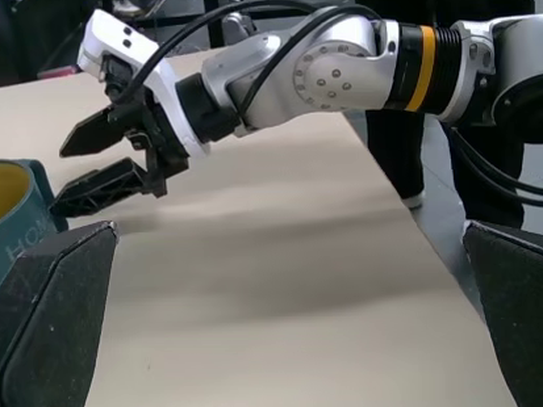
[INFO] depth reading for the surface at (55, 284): 7.1 centimeters.
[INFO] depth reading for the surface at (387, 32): 33.6 centimeters.
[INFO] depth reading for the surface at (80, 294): 8.0 centimeters.
